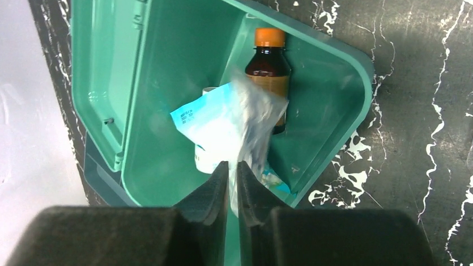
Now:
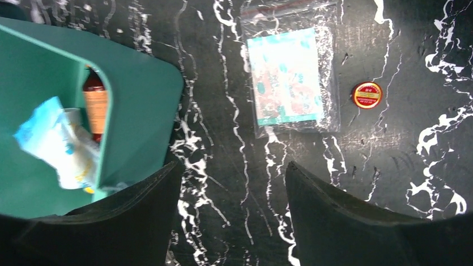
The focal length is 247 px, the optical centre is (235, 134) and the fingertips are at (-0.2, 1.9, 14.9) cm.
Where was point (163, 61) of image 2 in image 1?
[353, 48]
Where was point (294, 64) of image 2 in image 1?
out of view
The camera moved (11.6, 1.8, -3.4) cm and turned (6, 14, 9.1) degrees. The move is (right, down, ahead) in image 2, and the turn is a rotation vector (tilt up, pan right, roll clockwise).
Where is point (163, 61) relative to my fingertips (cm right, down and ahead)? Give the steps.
In image 1: (353, 48)
Lens distortion: small
Corrected for the turn = (353, 48) rotated by (-6, -14, -9.1) degrees = (272, 70)
Disparity in x = 272 - 163 = 109 px
Pixels from centre = 272 - 235 = 37 px
Depth = (focal length · move right - pixels from centre · move ahead) / disparity = (247 · 11.6 - 37 · (-3.4)) / 109 = (2865.2 - (-125.8)) / 109 = 2991 / 109 = 27.4 cm
Right of the camera = (x - centre x) · depth / focal length = (163 - 235) · 27.4 / 247 = -8.0 cm
Down from the camera = (y - centre y) · depth / focal length = (61 - 134) · 27.4 / 247 = -8.1 cm
Offset = (right, down, depth) - fingertips = (-8.0, -8.1, 27.4) - (-0.2, 1.9, 14.9) = (-7.8, -10.0, 12.5) cm
Would closing now pinch that exact spot? no
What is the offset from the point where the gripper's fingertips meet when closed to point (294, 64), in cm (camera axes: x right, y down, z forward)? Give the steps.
In image 1: out of view, so can't triangulate
Depth ≈ 24.1 cm
Right of the camera = (x - centre x) · depth / focal length = (294 - 235) · 24.1 / 247 = 5.8 cm
Down from the camera = (y - centre y) · depth / focal length = (64 - 134) · 24.1 / 247 = -6.8 cm
Offset = (right, down, depth) - fingertips = (5.8, -6.8, 24.1) - (-0.2, 1.9, 14.9) = (6.0, -8.7, 9.2) cm
Would closing now pinch that exact spot? no
